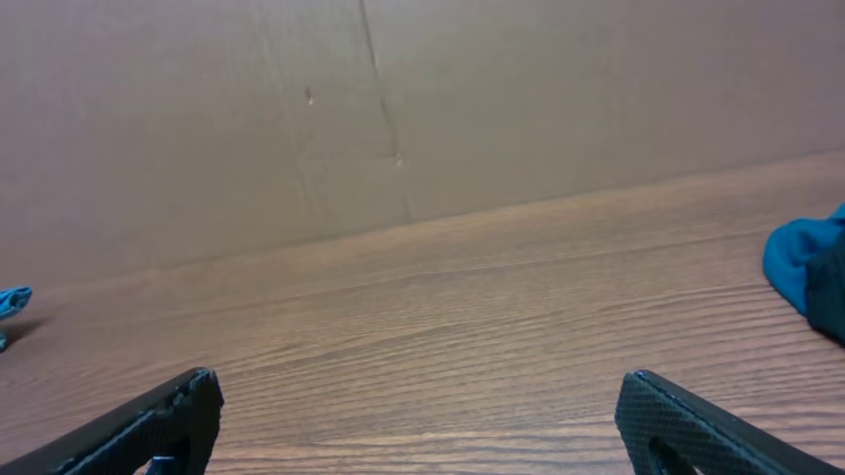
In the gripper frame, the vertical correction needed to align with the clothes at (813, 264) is 84 mm down.
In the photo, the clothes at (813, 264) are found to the right of the gripper.
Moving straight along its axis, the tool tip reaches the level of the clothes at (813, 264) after 217 mm.
